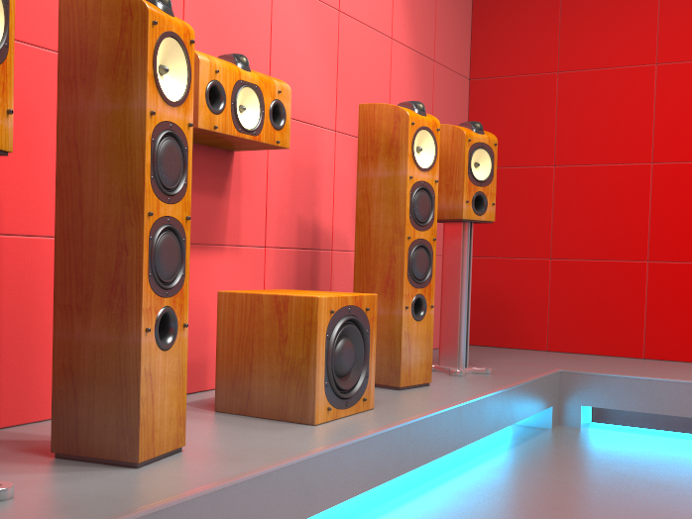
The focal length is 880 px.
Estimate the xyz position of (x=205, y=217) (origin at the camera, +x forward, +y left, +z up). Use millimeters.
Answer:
(2953, 472, 141)

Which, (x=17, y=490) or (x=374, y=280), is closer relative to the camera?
(x=17, y=490)

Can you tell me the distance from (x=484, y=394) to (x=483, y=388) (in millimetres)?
169

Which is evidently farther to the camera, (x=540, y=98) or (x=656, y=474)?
(x=540, y=98)

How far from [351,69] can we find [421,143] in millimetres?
737

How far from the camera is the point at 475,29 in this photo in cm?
501

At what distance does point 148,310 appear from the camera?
1.88 m

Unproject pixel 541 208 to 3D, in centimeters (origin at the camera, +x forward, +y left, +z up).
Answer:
(481, -106, 28)

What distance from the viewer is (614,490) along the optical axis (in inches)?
111

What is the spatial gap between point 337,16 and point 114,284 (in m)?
2.15

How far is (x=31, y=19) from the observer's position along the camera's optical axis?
2.30 meters

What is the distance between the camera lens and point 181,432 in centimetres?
203

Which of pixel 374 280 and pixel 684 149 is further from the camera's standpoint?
pixel 684 149

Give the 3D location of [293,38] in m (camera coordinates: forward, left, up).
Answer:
(3.41, 0.20, 0.85)

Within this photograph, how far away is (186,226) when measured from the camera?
204cm

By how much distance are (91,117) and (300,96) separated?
1.63 m

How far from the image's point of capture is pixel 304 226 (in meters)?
3.51

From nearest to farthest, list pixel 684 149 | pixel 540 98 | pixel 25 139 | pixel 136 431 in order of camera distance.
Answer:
pixel 136 431, pixel 25 139, pixel 684 149, pixel 540 98

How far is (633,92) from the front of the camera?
4590mm

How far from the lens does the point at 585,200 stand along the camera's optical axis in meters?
4.69

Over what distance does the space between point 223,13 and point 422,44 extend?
166 cm

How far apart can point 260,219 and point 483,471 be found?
120cm

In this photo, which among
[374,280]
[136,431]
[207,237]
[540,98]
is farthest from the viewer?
[540,98]
